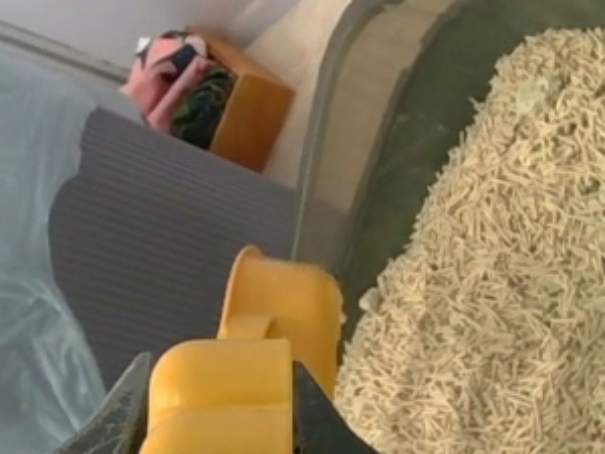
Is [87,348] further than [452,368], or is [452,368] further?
[87,348]

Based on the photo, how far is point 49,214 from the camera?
1.394ft

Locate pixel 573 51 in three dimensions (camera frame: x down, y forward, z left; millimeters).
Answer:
(-72, 367, -111)

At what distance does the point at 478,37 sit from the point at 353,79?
0.203ft

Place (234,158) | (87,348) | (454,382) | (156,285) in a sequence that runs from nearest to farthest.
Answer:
(454,382) → (87,348) → (156,285) → (234,158)

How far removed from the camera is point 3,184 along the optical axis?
16.55 inches

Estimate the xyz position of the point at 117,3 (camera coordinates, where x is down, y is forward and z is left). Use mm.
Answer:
(-235, 913, 195)

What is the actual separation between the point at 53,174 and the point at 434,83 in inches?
7.50

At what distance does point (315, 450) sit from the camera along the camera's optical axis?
0.104 metres

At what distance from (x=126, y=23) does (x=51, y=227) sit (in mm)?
573

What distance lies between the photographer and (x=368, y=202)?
16.19 inches

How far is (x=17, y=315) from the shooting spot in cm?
41.5

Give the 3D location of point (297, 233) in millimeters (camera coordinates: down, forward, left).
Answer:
(3, 384, 3)

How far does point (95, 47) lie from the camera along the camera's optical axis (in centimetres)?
101.0

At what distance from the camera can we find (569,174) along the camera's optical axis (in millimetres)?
359

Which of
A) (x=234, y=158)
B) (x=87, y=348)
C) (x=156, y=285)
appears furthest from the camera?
(x=234, y=158)

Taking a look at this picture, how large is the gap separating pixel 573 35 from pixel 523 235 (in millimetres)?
85

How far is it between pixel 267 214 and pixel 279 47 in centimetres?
30.0

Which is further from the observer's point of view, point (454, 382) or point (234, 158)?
point (234, 158)

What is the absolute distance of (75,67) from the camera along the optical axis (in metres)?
1.024

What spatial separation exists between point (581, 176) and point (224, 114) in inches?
15.59

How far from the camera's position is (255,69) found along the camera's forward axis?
28.55 inches
